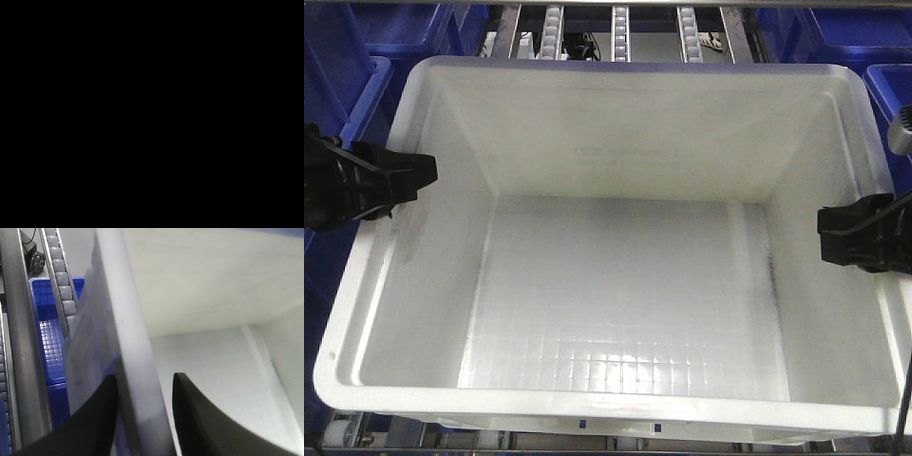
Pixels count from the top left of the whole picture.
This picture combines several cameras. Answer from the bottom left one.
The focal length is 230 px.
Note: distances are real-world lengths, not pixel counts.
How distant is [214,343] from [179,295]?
6.40 inches

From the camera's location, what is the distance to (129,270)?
0.12 meters

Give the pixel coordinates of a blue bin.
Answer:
(48,337)

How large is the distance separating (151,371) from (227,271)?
0.18 m

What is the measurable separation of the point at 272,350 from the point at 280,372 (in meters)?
0.04

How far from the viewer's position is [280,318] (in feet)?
1.33

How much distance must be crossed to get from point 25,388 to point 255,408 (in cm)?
35.0

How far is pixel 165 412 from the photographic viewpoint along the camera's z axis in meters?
0.10

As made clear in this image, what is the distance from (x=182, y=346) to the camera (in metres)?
0.38

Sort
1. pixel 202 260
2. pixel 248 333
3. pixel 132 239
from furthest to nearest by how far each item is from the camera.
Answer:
pixel 248 333 → pixel 202 260 → pixel 132 239

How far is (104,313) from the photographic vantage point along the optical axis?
0.12m

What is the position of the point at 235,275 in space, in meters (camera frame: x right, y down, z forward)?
(0.098, -0.062, 0.260)

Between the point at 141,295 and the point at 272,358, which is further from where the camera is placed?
the point at 272,358

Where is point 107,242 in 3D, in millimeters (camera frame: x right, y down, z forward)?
(-20, -45, 119)

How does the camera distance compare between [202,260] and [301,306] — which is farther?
[301,306]

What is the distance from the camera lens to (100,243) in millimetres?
118

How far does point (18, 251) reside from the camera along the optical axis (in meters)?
0.42

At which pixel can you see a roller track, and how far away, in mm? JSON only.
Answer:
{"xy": [62, 285], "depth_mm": 461}

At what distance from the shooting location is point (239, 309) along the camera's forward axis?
0.35 metres
